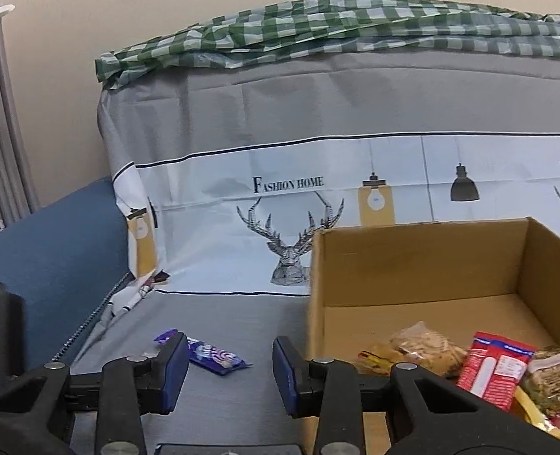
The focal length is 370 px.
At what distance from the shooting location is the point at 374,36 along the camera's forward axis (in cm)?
62.4

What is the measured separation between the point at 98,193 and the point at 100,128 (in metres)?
0.134

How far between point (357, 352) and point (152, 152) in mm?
526

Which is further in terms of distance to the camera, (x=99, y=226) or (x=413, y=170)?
(x=413, y=170)

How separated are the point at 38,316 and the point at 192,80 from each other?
1.661ft

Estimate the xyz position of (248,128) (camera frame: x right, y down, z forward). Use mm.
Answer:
(-55, -181, 668)

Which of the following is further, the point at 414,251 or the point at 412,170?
the point at 412,170

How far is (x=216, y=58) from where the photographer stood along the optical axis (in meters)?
0.645

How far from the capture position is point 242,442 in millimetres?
301

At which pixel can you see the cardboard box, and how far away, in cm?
[420,245], 41.1 cm

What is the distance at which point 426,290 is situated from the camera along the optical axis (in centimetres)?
43.4

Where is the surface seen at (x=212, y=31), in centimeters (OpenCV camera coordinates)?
(-11.8, -38.2, 64.5)

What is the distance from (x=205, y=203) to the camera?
684 millimetres

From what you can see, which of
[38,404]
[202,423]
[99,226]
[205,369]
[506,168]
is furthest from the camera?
[506,168]

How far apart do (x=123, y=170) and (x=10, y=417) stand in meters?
0.625

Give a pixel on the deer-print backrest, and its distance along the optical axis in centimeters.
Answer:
[335,200], 64.9 centimeters

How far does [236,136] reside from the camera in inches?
26.40

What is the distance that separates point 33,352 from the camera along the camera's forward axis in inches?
13.07

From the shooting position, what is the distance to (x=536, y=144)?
59.6cm
